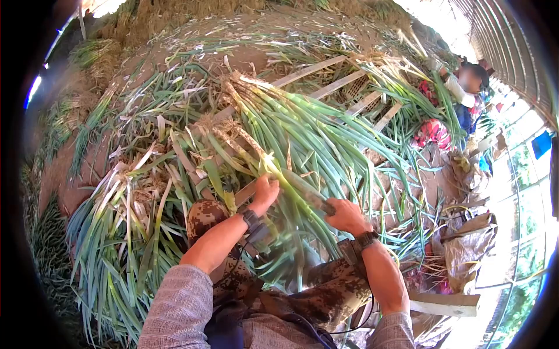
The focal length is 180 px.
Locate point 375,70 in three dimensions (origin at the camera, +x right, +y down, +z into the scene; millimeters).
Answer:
(619, -794, 1047)

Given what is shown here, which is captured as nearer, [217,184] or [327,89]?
[217,184]

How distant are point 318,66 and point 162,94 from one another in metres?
1.13

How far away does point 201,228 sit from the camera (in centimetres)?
38.8

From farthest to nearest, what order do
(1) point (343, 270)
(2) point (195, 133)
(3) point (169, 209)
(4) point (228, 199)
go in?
(3) point (169, 209)
(2) point (195, 133)
(4) point (228, 199)
(1) point (343, 270)

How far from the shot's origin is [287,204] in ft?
1.91

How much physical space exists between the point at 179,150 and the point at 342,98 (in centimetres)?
123.3

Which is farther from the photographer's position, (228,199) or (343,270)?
(228,199)

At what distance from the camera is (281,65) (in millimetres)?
1309

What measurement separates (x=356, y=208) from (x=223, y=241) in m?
0.35

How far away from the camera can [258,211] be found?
1.487 feet

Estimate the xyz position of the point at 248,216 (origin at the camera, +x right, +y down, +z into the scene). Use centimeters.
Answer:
(-10.7, 9.7, 42.8)

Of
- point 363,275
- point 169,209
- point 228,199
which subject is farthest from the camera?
point 169,209

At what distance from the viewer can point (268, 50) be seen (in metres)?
1.39

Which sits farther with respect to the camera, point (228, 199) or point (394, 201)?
point (394, 201)

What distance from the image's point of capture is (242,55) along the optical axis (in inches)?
50.48

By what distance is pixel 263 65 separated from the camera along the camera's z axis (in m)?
1.29

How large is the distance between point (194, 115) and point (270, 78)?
634 mm

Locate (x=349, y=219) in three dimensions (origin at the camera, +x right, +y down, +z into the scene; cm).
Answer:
(14.5, 10.5, 42.6)

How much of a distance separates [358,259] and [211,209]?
38.9 centimetres

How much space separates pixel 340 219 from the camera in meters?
0.44

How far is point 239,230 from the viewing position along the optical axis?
1.343 ft

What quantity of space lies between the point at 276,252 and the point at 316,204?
0.48 m
